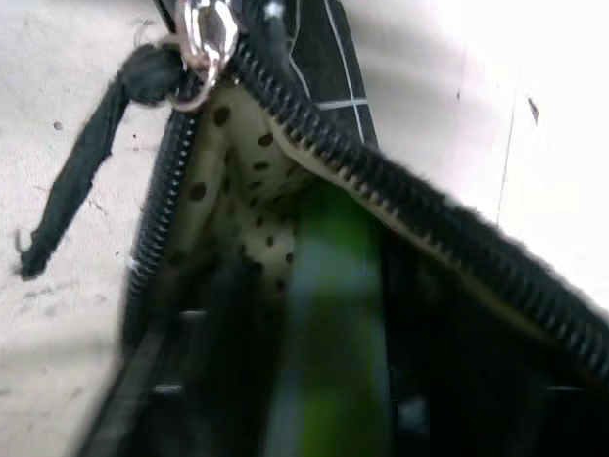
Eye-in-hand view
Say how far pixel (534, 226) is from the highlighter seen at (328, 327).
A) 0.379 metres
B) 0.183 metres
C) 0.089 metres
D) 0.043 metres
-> B
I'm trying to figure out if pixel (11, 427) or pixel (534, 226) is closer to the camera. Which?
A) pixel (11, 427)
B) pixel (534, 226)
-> A
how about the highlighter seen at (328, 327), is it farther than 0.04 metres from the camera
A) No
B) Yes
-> B
